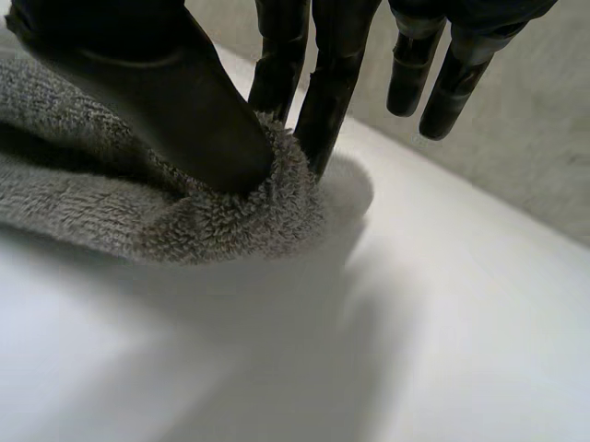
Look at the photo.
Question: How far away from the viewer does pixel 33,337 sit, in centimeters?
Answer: 19.6 cm

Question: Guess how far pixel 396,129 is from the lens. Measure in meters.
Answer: 0.675 m

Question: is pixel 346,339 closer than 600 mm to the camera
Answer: yes

